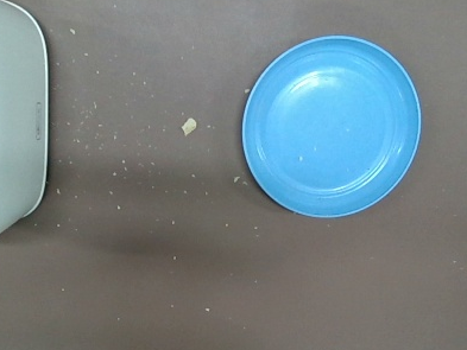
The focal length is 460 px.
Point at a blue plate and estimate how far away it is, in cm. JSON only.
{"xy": [333, 114], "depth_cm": 51.3}
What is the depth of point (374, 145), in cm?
52.3
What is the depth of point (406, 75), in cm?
49.1
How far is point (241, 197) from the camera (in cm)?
53.8
